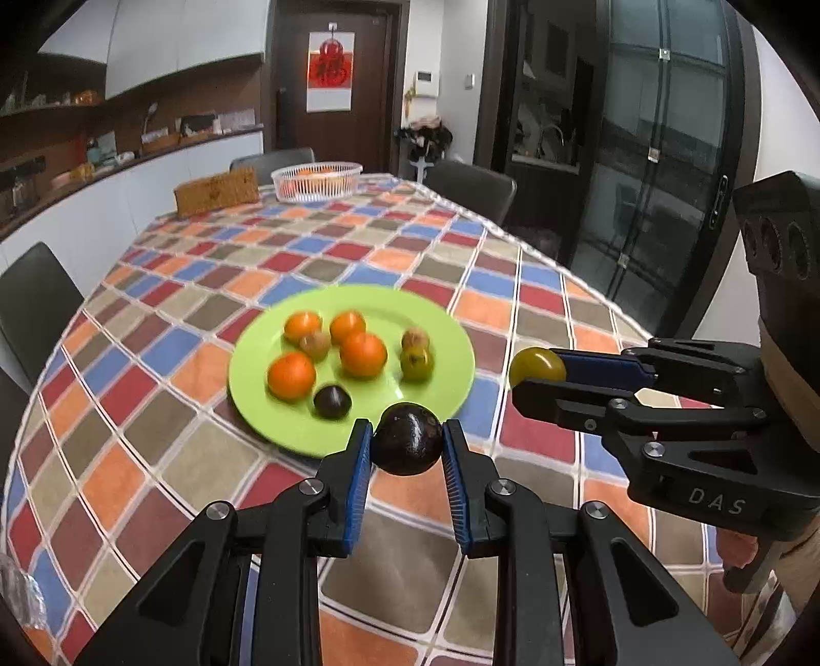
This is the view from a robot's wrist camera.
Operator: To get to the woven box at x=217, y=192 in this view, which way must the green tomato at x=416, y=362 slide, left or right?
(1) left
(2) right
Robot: 1
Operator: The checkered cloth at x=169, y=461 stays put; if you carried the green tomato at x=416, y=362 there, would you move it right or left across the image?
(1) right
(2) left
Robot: 2
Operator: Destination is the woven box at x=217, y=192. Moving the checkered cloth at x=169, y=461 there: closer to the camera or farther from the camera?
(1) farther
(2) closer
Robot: 1
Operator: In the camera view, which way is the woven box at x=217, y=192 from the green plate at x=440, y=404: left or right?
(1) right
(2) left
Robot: 2
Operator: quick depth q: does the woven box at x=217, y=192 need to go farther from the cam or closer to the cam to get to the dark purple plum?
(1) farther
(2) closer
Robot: 2
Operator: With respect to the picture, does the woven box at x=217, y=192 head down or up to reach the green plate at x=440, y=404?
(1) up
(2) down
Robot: 2
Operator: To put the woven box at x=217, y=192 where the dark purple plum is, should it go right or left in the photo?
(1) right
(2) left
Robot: 1
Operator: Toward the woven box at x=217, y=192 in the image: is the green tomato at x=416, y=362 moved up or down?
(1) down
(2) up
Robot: 2
